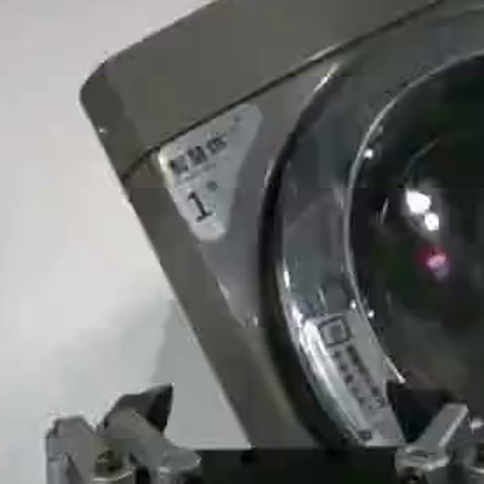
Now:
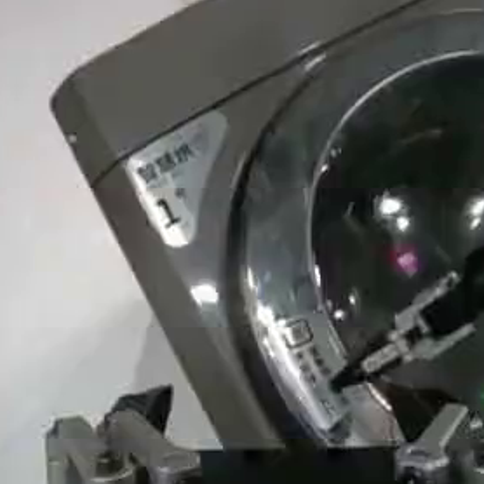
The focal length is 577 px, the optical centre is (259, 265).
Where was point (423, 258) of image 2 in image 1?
[454, 260]
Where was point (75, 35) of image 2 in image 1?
[97, 32]
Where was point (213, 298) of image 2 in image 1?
[244, 296]
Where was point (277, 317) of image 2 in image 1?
[307, 316]
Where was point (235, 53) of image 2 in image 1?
[268, 46]
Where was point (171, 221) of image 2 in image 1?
[202, 215]
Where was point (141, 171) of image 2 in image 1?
[172, 163]
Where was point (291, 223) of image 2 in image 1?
[327, 219]
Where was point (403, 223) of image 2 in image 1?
[432, 224]
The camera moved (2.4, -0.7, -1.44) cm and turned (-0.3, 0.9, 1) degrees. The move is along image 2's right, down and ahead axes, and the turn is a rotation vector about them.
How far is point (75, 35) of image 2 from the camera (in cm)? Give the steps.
Same point in image 1: (97, 32)
Lens distortion: small
With the camera's turn undone = (97, 32) rotated by (0.3, -0.9, -1) degrees = (83, 30)
Shift in x = 83 − 75 = 8 px, too small to triangulate
Estimated depth ≈ 156.1 cm
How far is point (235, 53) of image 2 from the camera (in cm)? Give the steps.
Same point in image 1: (268, 46)
Lens distortion: small
With the camera's turn undone = (268, 46) rotated by (0.3, -0.9, -1) degrees = (255, 43)
Shift in x = 255 − 235 = 20 px
Pixels from centre = 255 − 259 = -4 px
Depth = (focal length × move right − pixels from centre × move ahead) ÷ shift = (577 × 2.4 − (-4) × (-1.44)) ÷ 20 = (1384.8 − 5.76) ÷ 20 = 1379.04 ÷ 20 = 69.0 cm
